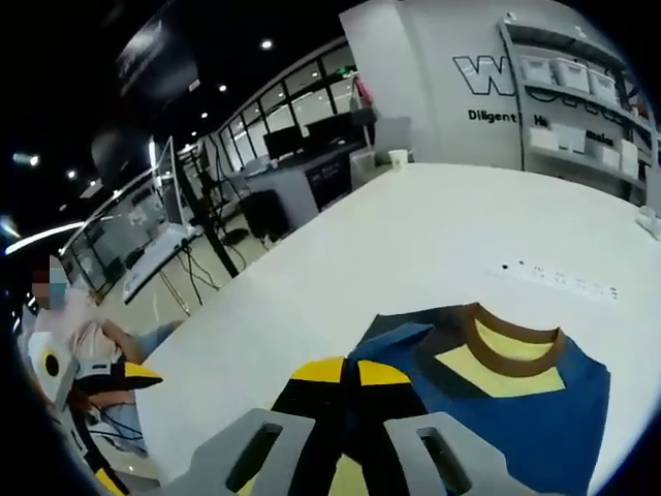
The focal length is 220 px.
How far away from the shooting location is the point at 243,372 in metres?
0.244

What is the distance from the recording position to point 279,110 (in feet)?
11.870

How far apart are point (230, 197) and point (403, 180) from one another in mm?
4386

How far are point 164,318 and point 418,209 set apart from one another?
2.631 m

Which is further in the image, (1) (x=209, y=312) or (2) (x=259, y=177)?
(2) (x=259, y=177)

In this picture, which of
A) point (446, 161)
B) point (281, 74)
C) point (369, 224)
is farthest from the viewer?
point (281, 74)

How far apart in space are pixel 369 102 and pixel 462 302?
7.971 feet

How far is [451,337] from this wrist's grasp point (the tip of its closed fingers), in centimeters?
14.0

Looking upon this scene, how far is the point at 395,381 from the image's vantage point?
8.1cm

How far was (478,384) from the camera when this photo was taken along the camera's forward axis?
0.510 feet

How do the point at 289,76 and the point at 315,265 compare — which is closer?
the point at 315,265

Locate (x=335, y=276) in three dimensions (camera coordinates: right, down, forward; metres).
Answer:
(-0.013, 0.031, 0.366)

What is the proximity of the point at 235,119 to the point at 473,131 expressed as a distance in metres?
5.557

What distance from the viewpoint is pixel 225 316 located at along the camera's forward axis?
0.350 m

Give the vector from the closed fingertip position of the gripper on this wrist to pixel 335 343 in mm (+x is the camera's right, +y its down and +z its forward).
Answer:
(-21, 50, 128)

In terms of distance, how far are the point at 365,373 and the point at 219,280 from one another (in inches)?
92.89

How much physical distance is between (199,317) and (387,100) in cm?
246.1

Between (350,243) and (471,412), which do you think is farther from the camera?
(350,243)

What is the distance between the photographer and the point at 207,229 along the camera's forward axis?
593mm

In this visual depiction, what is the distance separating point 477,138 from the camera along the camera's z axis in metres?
1.725

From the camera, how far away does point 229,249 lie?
2.594 m

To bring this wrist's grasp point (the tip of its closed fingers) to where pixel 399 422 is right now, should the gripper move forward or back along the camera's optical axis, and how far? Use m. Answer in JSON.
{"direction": "back", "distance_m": 0.075}

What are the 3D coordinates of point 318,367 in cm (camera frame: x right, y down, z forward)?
(-1.1, 5.1, 9.3)

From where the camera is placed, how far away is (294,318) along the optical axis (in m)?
0.307

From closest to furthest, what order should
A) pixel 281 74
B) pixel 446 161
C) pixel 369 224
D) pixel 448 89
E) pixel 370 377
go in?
pixel 370 377 < pixel 369 224 < pixel 448 89 < pixel 446 161 < pixel 281 74

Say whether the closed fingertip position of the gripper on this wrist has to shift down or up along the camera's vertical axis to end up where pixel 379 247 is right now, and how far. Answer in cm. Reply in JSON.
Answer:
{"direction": "up", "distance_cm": 7.5}

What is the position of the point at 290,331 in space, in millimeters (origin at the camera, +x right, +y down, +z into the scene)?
(-73, 102, 289)
